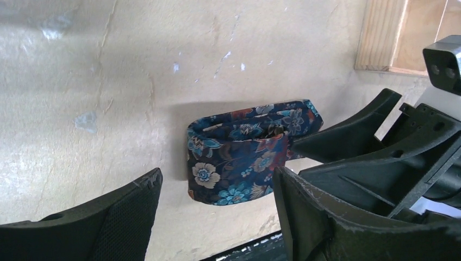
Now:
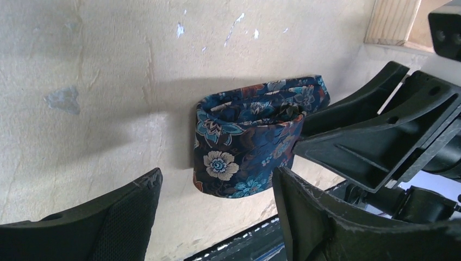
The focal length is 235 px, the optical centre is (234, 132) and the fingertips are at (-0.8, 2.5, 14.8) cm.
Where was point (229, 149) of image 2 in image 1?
[211, 161]
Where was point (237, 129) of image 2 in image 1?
[216, 144]
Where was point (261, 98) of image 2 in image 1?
[250, 120]
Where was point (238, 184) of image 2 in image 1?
[221, 192]
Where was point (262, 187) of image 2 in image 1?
[245, 197]
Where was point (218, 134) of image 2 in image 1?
[202, 147]
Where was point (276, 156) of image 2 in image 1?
[259, 170]
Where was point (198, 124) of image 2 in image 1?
[188, 140]
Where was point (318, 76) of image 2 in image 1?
[306, 101]
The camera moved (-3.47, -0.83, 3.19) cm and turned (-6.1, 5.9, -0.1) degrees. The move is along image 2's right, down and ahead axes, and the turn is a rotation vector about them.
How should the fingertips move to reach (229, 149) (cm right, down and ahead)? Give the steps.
Match in image 1: (211, 161)
Lens distortion: small
Corrected for the turn = (211, 161) rotated by (6.1, -5.9, 0.1) degrees = (186, 136)
Parallax in x = 186 − 229 = -43 px
Pixels from centre = 186 − 234 = -48 px
Depth = (focal length × move right − pixels from centre × move ahead) ÷ parallax = (235 × (-3.47) − (-48) × 3.19) ÷ (-43) = (-815.45 − (-153.12)) ÷ (-43) = -662.33 ÷ (-43) = 15.4 cm
Right of the camera = (x − centre x) × depth ÷ focal length = (229 − 234) × 15.4 ÷ 235 = -0.3 cm
Down from the camera = (y − centre y) × depth ÷ focal length = (149 − 132) × 15.4 ÷ 235 = 1.1 cm
Offset = (right, down, depth) − fingertips = (-0.3, 1.1, 15.4) − (-0.8, 2.5, 14.8) = (0.5, -1.4, 0.6) cm
Would closing now pinch that exact spot? maybe
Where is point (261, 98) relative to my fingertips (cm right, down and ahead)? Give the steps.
Match in image 1: (250, 120)
Lens distortion: small
Corrected for the turn = (250, 120) rotated by (6.1, -5.9, 0.1) degrees = (226, 95)
Parallax in x = 226 − 261 = -35 px
Pixels from centre = 226 − 234 = -8 px
Depth = (focal length × move right − pixels from centre × move ahead) ÷ parallax = (235 × (-3.47) − (-8) × 3.19) ÷ (-35) = (-815.45 − (-25.52)) ÷ (-35) = -789.93 ÷ (-35) = 22.6 cm
Right of the camera = (x − centre x) × depth ÷ focal length = (261 − 234) × 22.6 ÷ 235 = 2.6 cm
Down from the camera = (y − centre y) × depth ÷ focal length = (98 − 132) × 22.6 ÷ 235 = -3.3 cm
Offset = (right, down, depth) − fingertips = (2.6, -3.3, 22.6) − (-0.8, 2.5, 14.8) = (3.4, -5.8, 7.8) cm
Would closing now pinch that exact spot? no
